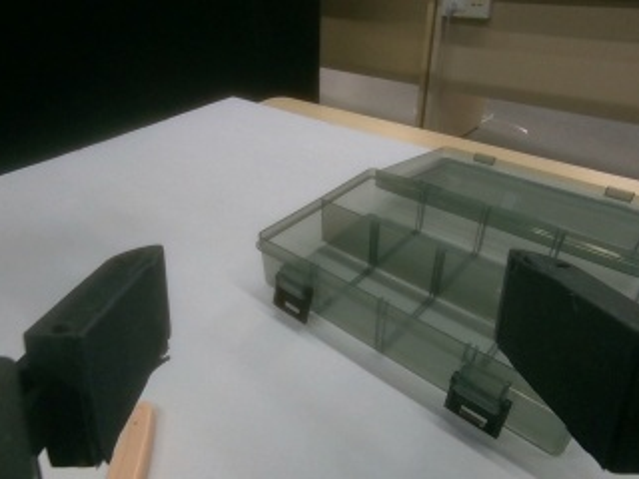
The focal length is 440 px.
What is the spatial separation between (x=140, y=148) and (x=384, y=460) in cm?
44.8

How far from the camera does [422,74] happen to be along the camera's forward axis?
1.600 meters

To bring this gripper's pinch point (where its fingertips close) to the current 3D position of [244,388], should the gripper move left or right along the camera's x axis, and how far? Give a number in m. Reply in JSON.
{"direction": "left", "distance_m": 0.042}

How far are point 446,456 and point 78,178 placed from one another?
0.435m

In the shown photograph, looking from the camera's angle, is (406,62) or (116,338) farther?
(406,62)

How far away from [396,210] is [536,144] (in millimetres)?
1834

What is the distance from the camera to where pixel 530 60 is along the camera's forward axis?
1.229m

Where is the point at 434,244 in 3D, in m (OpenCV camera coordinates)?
(0.070, 0.003, 0.270)

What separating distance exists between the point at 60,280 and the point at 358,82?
89.64 inches

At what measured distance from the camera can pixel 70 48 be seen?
24.95 inches

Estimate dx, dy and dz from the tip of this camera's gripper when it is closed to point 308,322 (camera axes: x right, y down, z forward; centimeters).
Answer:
(-0.9, 4.6, 16.1)

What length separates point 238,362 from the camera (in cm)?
24.7

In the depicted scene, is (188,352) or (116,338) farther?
(188,352)

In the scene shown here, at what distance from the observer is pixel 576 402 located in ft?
0.249

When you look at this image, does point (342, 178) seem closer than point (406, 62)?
Yes

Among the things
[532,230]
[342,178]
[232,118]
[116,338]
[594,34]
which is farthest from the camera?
[594,34]

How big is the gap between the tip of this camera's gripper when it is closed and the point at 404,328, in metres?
0.124

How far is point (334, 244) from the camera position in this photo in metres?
0.332

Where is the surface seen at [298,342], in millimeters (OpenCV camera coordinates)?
(-13, 62, 260)

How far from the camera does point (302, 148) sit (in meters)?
0.497

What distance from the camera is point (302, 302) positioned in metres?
0.260

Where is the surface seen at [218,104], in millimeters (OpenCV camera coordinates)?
(-151, -202, 641)

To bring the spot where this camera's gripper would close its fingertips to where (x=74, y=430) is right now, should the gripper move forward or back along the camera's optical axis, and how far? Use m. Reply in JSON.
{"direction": "back", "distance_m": 0.052}

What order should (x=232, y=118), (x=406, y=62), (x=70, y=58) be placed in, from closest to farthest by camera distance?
(x=232, y=118) → (x=70, y=58) → (x=406, y=62)

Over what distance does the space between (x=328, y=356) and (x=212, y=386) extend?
67mm

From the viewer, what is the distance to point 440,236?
1.113ft
